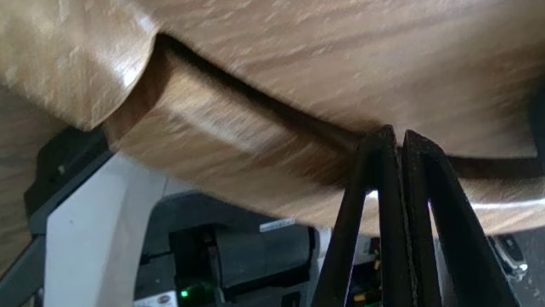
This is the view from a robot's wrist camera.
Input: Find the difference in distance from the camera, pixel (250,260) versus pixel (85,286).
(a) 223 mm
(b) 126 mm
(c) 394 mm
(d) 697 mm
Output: (b)
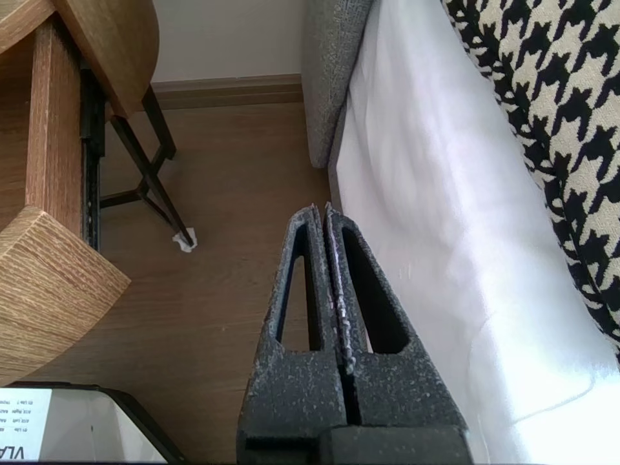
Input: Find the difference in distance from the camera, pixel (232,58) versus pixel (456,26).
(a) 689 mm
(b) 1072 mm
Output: (a)
